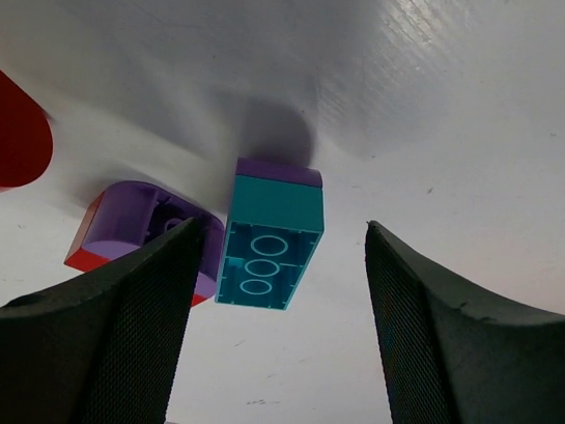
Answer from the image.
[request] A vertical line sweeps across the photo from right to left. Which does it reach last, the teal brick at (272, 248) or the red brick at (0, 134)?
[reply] the red brick
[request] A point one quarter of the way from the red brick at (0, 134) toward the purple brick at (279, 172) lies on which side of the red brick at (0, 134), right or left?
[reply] right
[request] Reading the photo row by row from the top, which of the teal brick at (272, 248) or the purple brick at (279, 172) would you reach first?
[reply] the purple brick
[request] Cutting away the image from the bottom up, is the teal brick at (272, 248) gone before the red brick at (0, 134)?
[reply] yes
